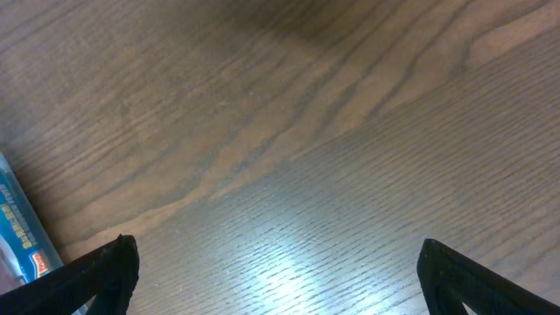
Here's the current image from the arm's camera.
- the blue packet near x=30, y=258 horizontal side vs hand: Left
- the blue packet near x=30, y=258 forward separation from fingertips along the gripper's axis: 10.7 centimetres
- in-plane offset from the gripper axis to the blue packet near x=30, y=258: Left: 20.9 centimetres, then down: 10.6 centimetres
